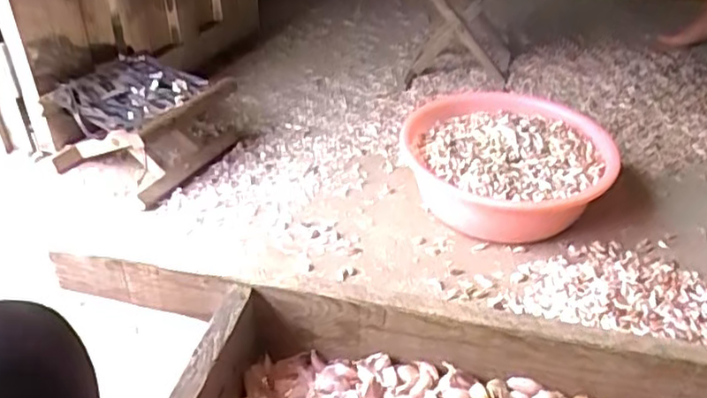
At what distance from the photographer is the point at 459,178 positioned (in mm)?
1038

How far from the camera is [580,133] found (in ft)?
3.868

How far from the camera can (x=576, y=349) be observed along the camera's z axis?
425mm

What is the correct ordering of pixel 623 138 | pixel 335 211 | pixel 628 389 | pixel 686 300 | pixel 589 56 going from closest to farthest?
pixel 628 389
pixel 686 300
pixel 335 211
pixel 623 138
pixel 589 56

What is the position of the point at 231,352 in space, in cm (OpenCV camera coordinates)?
(-8.4, 10.6, 44.9)

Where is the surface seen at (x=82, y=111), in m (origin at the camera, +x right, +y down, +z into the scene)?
(-0.473, -0.152, 1.134)

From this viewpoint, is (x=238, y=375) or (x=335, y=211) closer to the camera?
(x=238, y=375)

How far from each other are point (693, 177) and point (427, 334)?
3.443 feet

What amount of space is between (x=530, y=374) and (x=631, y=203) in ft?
2.717

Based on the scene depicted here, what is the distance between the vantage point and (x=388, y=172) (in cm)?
127.0

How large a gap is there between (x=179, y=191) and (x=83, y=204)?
226mm

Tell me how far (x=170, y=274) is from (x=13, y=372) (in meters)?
0.169

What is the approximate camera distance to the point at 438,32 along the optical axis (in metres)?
1.573

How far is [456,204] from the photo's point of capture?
3.485ft

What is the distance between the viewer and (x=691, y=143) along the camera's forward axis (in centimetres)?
136.6

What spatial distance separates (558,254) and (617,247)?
10.5 centimetres

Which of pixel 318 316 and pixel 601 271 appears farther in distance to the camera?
pixel 601 271

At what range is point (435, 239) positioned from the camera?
1.098 m

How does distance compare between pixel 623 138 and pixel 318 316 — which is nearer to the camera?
pixel 318 316

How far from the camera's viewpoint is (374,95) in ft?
5.205

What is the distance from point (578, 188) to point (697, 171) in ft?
1.358

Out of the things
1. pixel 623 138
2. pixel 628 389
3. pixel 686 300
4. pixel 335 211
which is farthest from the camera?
pixel 623 138

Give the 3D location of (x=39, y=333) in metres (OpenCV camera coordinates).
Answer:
(-0.152, 0.065, 0.313)
